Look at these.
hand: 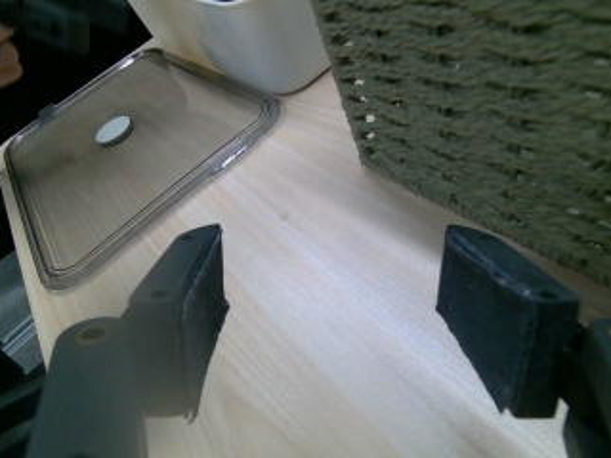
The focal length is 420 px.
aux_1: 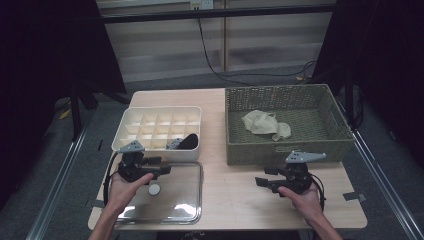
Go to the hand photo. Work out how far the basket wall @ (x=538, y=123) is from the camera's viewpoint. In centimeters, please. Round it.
13cm
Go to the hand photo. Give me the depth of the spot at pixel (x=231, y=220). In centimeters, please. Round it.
24cm
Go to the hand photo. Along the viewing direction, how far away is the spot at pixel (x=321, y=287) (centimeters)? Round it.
19cm
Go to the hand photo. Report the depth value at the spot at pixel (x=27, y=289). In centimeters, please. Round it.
27cm
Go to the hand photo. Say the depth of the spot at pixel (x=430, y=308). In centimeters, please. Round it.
17cm
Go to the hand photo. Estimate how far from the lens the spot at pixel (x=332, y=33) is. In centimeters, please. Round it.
17cm
